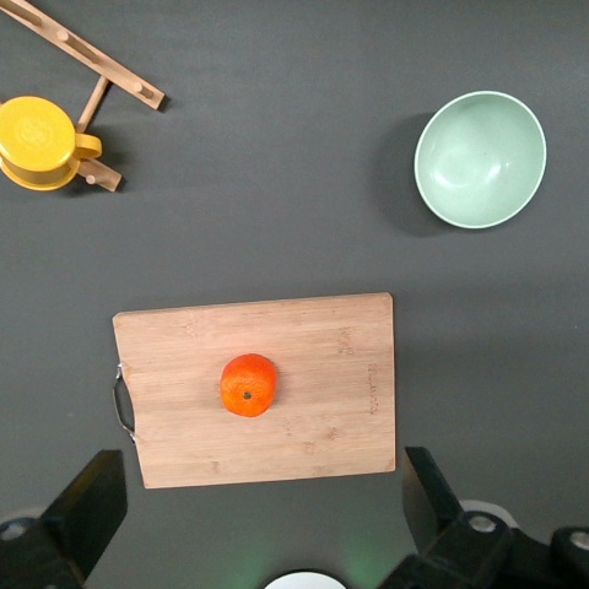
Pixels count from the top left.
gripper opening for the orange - 6.3 centimetres.
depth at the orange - 52.5 centimetres.
